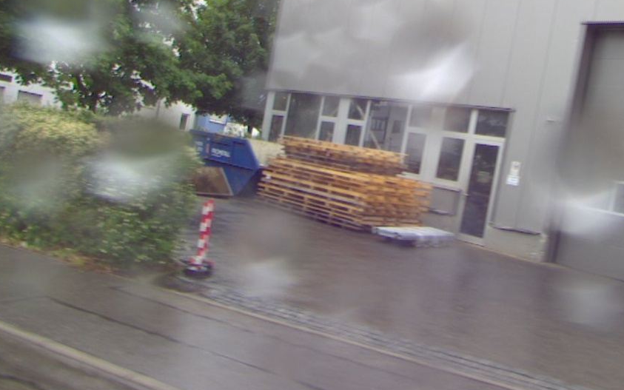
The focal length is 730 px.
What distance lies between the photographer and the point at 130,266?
864cm

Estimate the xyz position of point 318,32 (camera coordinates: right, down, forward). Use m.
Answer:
(0.23, -4.73, 22.07)

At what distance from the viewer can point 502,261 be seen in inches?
572

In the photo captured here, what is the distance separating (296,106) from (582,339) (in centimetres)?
2015

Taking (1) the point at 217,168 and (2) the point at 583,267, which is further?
(1) the point at 217,168

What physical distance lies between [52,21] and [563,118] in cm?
1064

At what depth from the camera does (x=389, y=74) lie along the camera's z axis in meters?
19.6

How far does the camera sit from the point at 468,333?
7712 mm

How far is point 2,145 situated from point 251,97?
1525cm

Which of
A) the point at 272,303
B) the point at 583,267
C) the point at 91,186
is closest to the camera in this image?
the point at 272,303

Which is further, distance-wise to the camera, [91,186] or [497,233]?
[497,233]

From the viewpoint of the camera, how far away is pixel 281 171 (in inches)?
710

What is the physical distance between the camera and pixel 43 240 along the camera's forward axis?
9786mm

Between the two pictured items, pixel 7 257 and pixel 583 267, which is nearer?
pixel 7 257

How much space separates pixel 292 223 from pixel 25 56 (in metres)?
6.33

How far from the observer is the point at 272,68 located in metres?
23.8

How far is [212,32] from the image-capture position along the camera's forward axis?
28.1 meters

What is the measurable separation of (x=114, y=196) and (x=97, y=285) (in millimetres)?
1192

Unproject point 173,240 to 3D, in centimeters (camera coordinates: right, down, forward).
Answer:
(-162, 51, 883)

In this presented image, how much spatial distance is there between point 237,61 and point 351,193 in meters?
14.7

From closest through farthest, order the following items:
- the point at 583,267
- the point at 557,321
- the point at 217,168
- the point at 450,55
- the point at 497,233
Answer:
the point at 557,321
the point at 583,267
the point at 497,233
the point at 450,55
the point at 217,168

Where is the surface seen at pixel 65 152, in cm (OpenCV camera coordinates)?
(-350, -59, 1078)

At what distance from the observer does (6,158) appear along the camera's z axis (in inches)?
529
